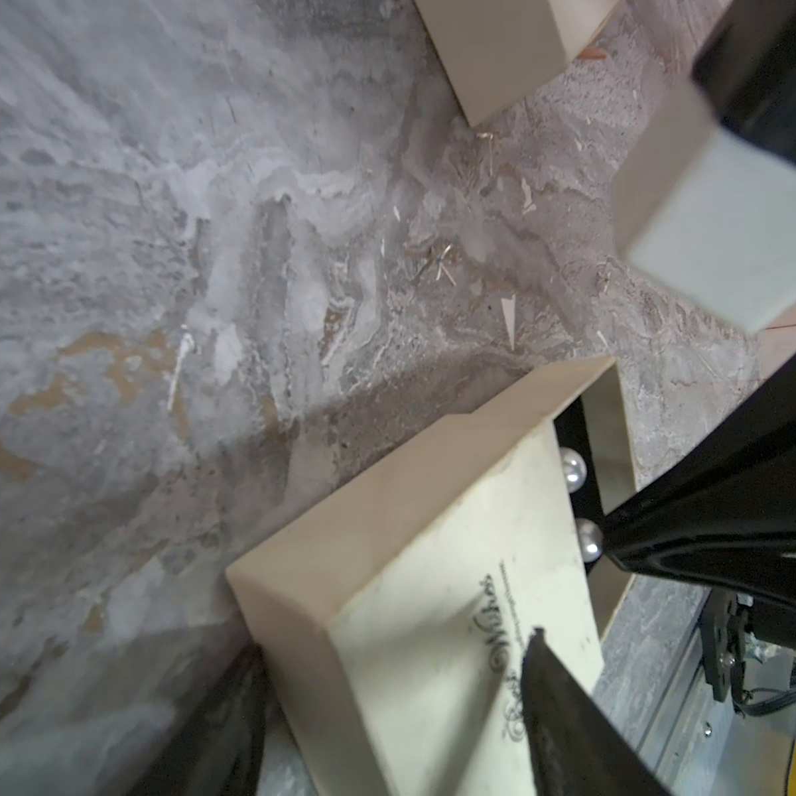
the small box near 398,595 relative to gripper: 0.1 cm right, then 2.7 cm up, then 0.8 cm back.
